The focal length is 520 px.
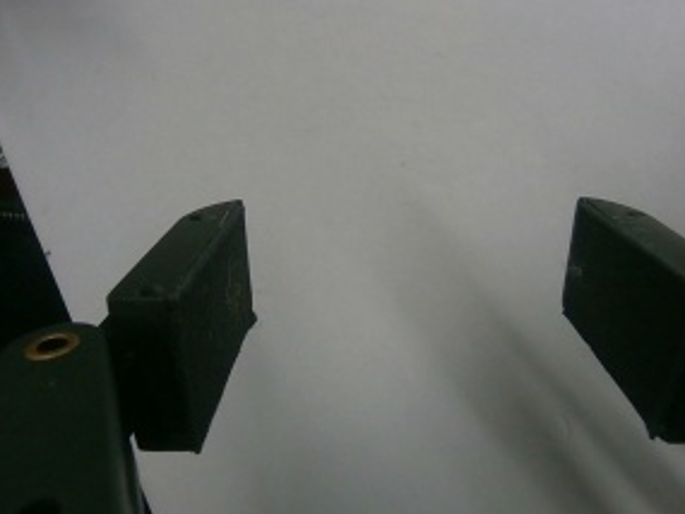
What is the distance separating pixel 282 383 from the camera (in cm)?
15.3

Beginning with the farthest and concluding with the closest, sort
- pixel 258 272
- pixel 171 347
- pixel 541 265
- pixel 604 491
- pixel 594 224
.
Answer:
pixel 258 272 > pixel 541 265 > pixel 604 491 > pixel 594 224 > pixel 171 347

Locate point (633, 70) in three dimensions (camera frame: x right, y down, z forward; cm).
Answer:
(9.3, -5.9, 16.0)

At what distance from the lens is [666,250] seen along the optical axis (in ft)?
0.26

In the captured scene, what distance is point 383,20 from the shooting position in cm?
19.7

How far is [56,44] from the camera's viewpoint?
247 mm

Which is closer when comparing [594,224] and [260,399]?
[594,224]

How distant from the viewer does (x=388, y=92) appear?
0.18m

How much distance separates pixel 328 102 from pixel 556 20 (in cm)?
8.5

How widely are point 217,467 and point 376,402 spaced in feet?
0.16

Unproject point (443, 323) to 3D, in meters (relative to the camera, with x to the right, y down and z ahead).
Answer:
(0.029, 0.018, 0.146)

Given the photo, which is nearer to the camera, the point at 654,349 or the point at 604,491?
the point at 654,349

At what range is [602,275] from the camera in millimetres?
94

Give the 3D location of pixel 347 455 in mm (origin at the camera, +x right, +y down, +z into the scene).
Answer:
(2, 53, 140)

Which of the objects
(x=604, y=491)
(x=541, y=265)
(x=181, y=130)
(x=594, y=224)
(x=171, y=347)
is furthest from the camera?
(x=181, y=130)

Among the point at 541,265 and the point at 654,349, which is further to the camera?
the point at 541,265

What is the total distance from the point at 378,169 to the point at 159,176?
84 millimetres

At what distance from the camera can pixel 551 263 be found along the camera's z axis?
14.4 cm

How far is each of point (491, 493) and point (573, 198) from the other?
0.08 metres

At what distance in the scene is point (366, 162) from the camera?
17.4 centimetres

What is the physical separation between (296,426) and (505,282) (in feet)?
0.23

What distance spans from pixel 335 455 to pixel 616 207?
0.09 m

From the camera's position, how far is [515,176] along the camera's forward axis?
15.7 centimetres
